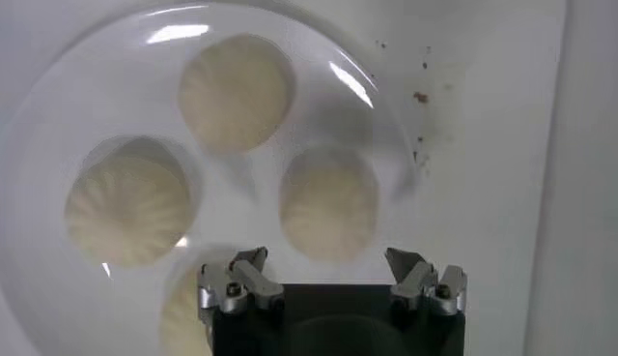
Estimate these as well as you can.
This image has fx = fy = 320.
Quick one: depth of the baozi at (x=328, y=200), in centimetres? 27.4 centimetres or so.
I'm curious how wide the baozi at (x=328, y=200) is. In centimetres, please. That'd be about 8.5 centimetres.
